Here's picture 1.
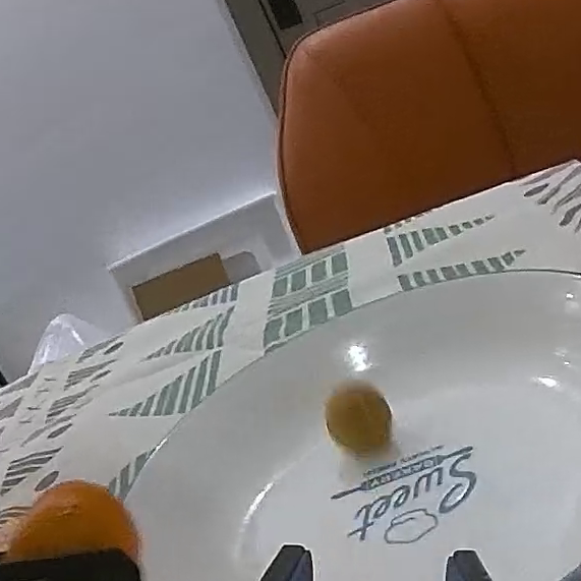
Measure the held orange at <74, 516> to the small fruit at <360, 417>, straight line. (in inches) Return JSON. {"estimate_in": 5.0}
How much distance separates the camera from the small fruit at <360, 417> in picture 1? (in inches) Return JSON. {"estimate_in": 11.6}
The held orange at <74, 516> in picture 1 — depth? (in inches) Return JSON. {"estimate_in": 7.8}
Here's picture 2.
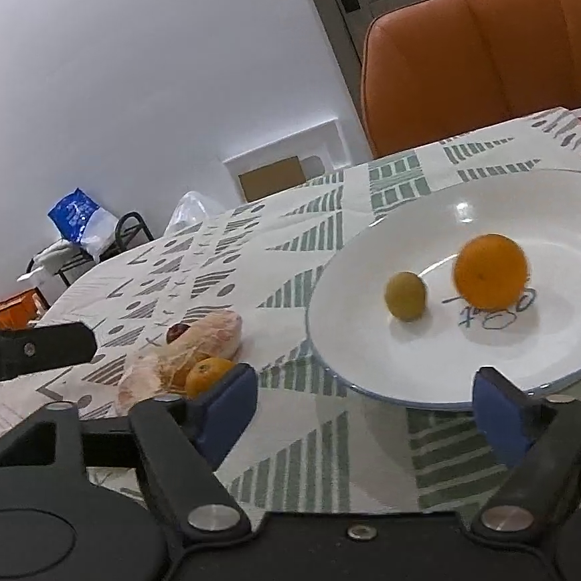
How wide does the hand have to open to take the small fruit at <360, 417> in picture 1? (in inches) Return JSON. {"estimate_in": 1.0}
